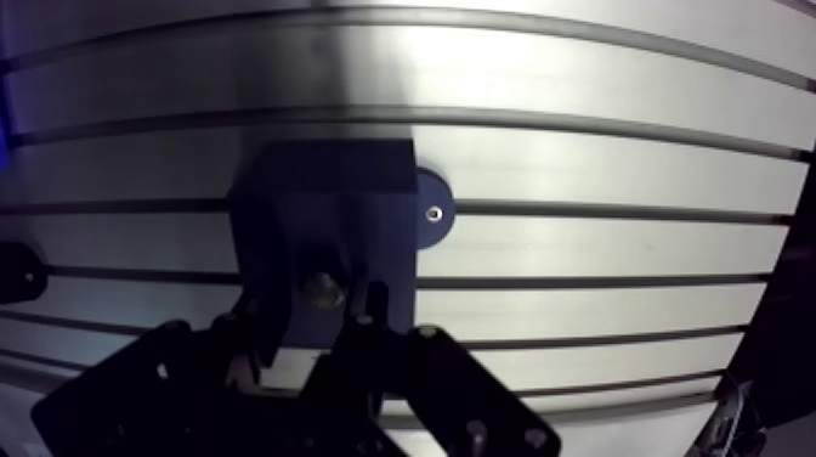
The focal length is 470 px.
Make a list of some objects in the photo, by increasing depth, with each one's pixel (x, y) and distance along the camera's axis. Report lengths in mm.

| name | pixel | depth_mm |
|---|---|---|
| metal bolt | [322, 292] | 178 |
| black plastic bracket | [23, 276] | 258 |

